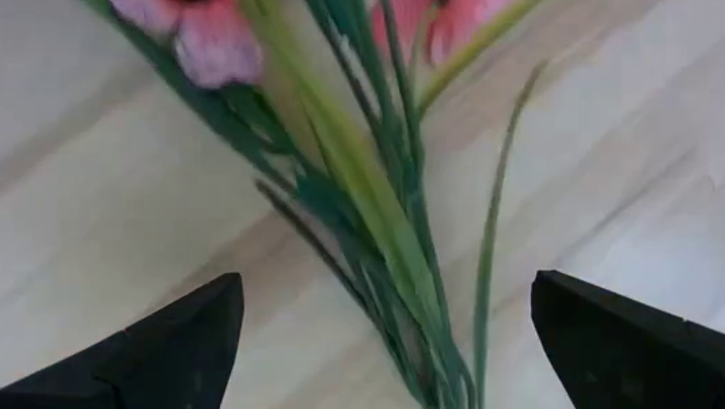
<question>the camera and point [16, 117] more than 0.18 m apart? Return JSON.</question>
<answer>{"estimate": false}</answer>
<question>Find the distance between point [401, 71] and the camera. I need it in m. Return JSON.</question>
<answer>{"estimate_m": 0.11}</answer>
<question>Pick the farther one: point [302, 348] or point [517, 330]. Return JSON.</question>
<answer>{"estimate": "point [517, 330]"}</answer>
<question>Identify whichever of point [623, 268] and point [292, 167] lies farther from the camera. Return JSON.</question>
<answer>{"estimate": "point [623, 268]"}</answer>
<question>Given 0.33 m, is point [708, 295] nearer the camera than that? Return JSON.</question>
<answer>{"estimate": true}</answer>
